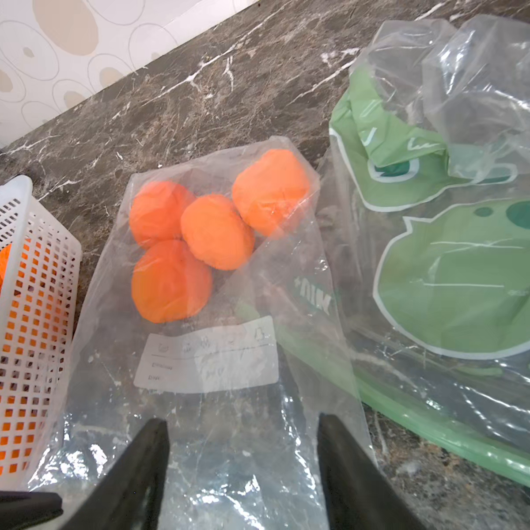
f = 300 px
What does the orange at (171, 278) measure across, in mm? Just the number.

70

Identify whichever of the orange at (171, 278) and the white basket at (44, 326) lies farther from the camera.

white basket

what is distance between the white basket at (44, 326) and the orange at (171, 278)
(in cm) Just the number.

17.7

